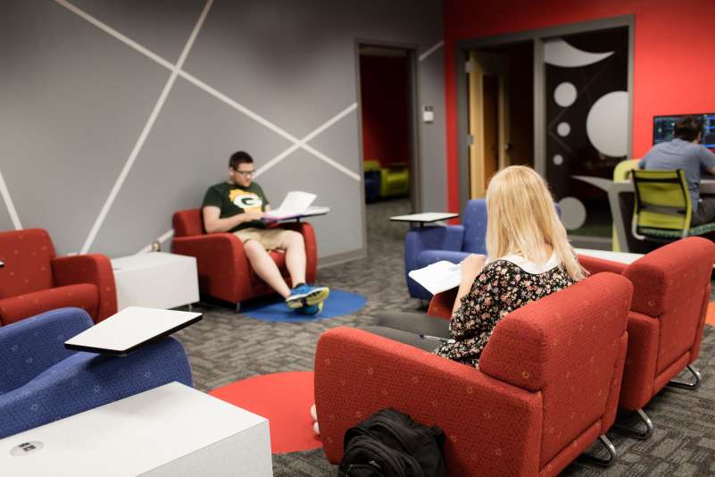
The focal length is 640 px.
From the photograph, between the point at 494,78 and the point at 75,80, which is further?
the point at 494,78

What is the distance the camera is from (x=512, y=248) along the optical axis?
81.0 inches

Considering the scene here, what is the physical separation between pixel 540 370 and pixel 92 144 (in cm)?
386

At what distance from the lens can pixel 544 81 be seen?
6.71 meters

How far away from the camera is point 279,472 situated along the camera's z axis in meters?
2.36

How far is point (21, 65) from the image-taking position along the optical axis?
4.21 meters

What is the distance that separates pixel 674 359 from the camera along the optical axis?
270 centimetres

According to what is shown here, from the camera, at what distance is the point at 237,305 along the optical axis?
468 cm

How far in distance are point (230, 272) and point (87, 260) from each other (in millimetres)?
979

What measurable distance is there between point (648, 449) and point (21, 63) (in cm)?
421

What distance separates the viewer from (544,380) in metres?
1.72

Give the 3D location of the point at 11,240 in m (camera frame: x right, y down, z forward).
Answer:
(-2.16, 0.01, 4.02)

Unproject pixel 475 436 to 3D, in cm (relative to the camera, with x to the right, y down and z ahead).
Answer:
(33, 56, 182)

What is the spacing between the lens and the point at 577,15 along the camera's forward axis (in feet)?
20.7

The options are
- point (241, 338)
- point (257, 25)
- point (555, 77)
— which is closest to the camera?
point (241, 338)

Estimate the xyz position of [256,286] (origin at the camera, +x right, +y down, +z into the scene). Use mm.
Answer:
(-745, 353, 4758)

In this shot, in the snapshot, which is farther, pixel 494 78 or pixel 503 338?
pixel 494 78

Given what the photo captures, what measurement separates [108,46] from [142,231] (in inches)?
53.5

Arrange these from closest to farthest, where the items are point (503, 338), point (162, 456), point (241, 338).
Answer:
point (162, 456) < point (503, 338) < point (241, 338)

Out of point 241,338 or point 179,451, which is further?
point 241,338

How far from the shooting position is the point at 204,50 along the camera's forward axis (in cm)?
519

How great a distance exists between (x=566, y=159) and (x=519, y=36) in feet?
4.55

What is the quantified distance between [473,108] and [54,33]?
15.3 ft
